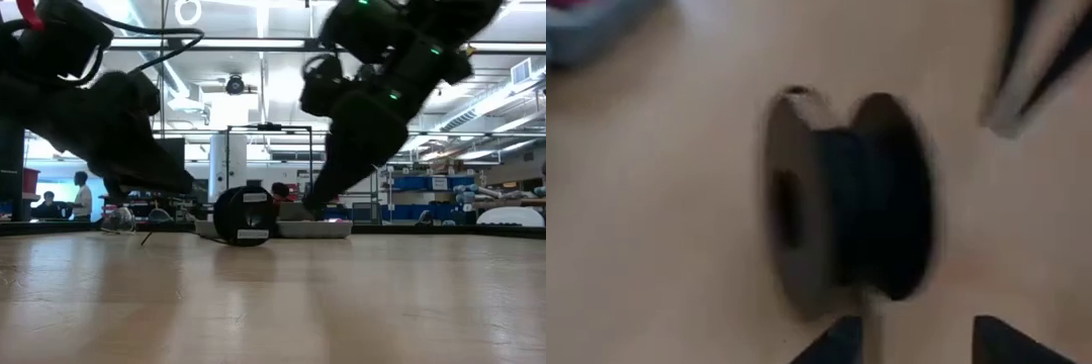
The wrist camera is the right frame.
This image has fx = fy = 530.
- With respect to the gripper, is the spool at 841,218 located on the left or on the right? Reply in plain English.
- Hmm, left.
- Looking through the wrist camera, do I go up or down to face the spool at 841,218 head-on? Reply in plain English.
- Move the hand up.
- Quick check: fingertips to the spool at 841,218, along the approach axis, how far? Reply in plain English.
- About 4.0 centimetres, forward only.
